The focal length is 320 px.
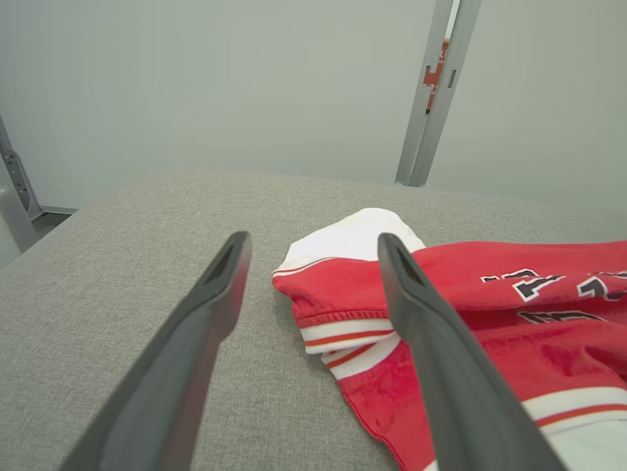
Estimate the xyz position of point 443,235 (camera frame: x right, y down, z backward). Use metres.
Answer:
(0.139, 0.000, -0.342)

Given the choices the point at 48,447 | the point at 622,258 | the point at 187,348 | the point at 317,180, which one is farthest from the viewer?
the point at 317,180

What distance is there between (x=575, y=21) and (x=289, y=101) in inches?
22.43

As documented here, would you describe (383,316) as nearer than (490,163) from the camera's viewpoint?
Yes

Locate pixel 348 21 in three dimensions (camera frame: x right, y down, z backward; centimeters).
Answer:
(6.8, -40.7, -59.3)

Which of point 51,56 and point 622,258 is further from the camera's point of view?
point 51,56

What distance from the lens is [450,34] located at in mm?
606

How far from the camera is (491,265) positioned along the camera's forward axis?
0.240 m

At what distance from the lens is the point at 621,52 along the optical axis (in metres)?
0.603

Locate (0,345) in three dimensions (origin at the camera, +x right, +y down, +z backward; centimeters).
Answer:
(-21.4, 7.5, -20.5)

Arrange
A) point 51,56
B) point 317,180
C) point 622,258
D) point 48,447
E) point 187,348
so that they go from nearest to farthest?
point 187,348 < point 48,447 < point 622,258 < point 317,180 < point 51,56

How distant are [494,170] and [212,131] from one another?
2.167 feet

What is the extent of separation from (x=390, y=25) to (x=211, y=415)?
684 mm

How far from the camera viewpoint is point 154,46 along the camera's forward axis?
0.621 meters

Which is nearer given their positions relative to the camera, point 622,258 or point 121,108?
point 622,258

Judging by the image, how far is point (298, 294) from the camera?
0.203 metres

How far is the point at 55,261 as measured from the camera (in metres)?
0.279

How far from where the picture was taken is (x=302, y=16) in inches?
23.21

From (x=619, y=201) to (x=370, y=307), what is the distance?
3.113 feet

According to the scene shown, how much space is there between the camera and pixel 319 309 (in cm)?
19.1

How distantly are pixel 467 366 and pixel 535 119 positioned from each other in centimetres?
81.3

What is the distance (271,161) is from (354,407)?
25.27 inches

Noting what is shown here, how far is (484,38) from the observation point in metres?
0.602
